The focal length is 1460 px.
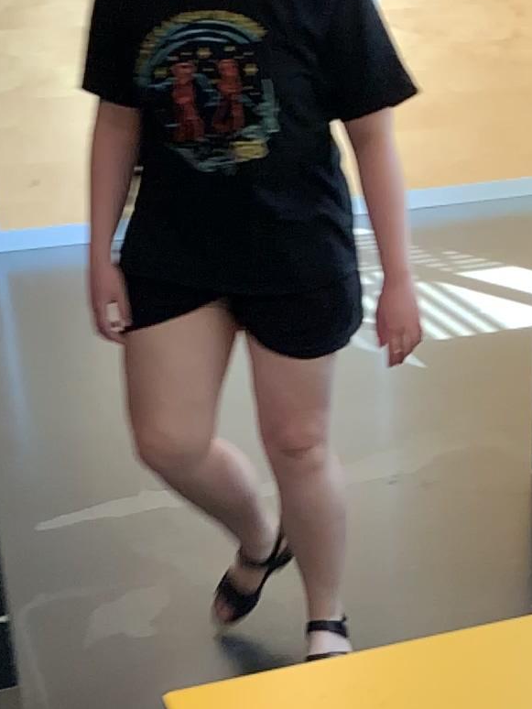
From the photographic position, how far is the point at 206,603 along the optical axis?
313 cm

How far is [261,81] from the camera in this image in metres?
2.45

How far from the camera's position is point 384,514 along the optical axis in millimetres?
3525

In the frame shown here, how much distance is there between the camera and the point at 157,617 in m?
3.10

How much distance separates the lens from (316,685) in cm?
117

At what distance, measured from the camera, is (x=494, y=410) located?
413 centimetres
